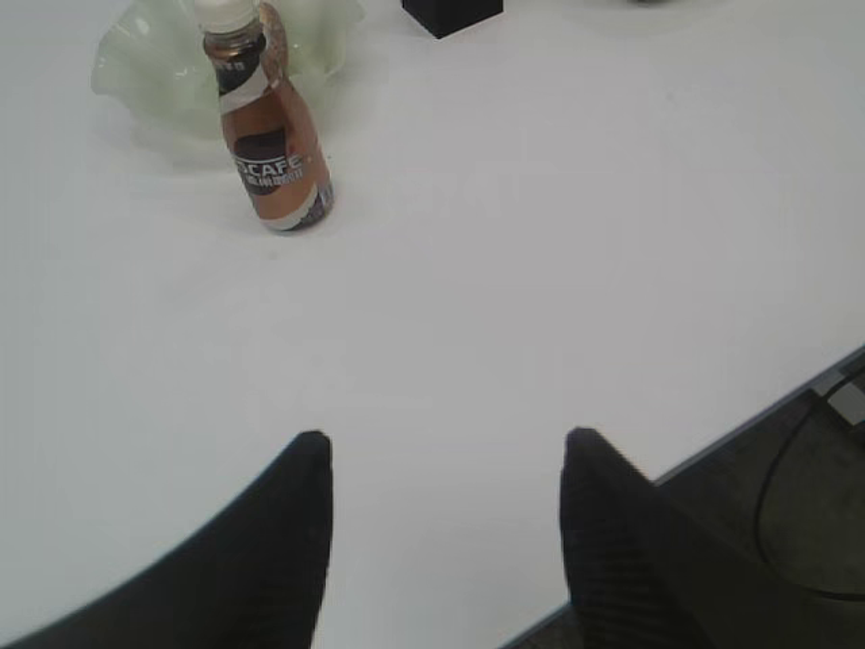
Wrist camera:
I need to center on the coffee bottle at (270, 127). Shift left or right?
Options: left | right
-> left
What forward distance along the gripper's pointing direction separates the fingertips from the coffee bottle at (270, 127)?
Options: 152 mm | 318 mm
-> 318 mm
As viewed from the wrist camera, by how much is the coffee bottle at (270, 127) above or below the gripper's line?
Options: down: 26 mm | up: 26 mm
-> up: 26 mm
